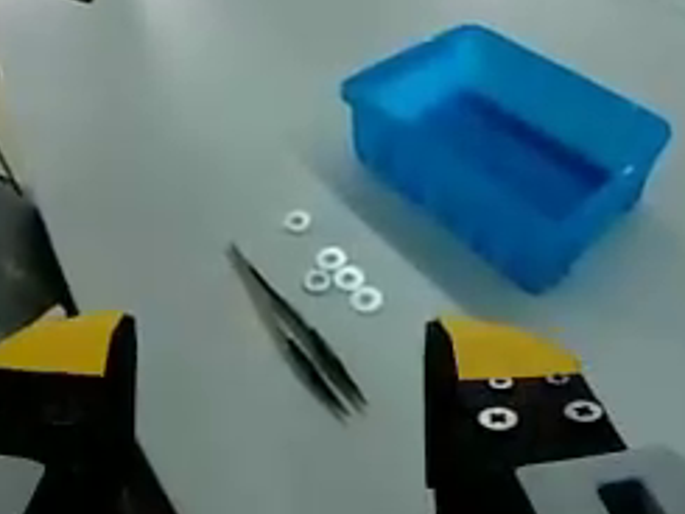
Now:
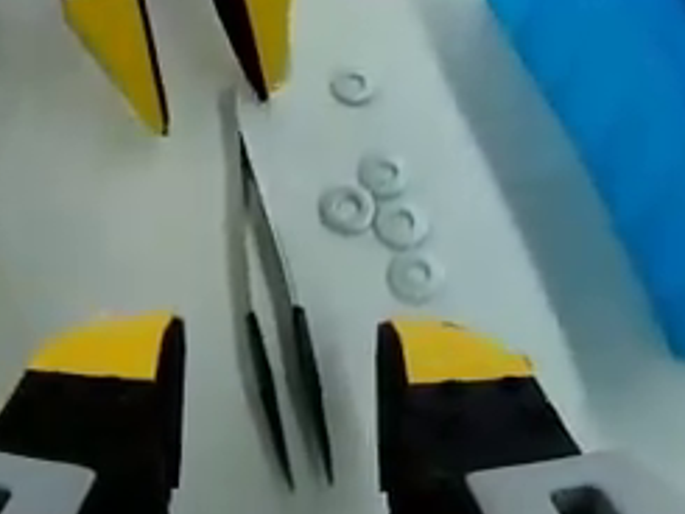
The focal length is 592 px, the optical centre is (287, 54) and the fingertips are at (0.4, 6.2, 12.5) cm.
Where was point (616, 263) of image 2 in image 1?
[476, 264]
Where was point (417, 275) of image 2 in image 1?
[367, 300]
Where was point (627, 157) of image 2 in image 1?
[458, 208]
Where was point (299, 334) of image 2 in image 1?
[318, 343]
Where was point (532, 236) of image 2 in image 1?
[427, 270]
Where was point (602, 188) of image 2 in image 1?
[455, 231]
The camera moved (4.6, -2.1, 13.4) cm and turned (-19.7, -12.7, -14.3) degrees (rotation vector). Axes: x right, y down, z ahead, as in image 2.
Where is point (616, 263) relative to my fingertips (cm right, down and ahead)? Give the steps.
In image 1: (476, 264)
Lens distortion: large, but it has little effect on this depth
With the camera's turn undone = (476, 264) rotated by (19.7, 12.7, 14.3) degrees = (577, 119)
Shift in y = 119 - 263 = -144 px
Pixels from centre = 119 - 54 = 65 px
Depth = (focal length × move down - pixels from centre × move ahead) / shift = (592 × (-2.1) - 65 × 13.4) / (-144) = (-1243.2 - 871) / (-144) = -2114.2 / (-144) = 14.7 cm
Right of the camera ≈ 9.7 cm
Down from the camera ≈ 6.2 cm
From the fingertips = (right, down, depth) - fingertips = (9.7, 6.2, 14.7) - (0.4, 6.2, 12.5) = (9.3, 0.0, 2.2) cm
Between the fingers? no
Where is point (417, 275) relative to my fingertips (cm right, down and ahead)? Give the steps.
In image 1: (367, 300)
Lens distortion: too large to triangulate
Estimated depth ≈ 15.1 cm
Right of the camera ≈ 3.6 cm
Down from the camera ≈ 6.0 cm
From the fingertips = (right, down, depth) - fingertips = (3.6, 6.0, 15.1) - (0.4, 6.2, 12.5) = (3.2, -0.2, 2.6) cm
Between the fingers? no
